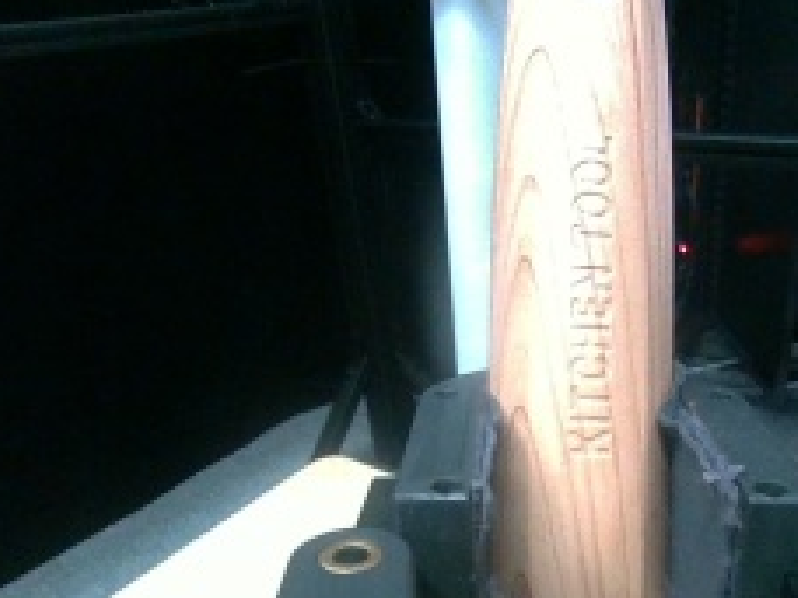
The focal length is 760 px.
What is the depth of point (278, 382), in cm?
169.4
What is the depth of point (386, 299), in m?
1.480
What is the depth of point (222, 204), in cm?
145.8
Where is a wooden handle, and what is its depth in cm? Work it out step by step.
Position in the image: (579, 292)
Opposite edges: (491, 377), (670, 377)
Span in pixels = 670 - 491 = 179 px
Real span: about 2.3 cm
Distance from the camera = focal length * real span / span in pixels = 760 * 2.3 / 179 = 9.8 cm
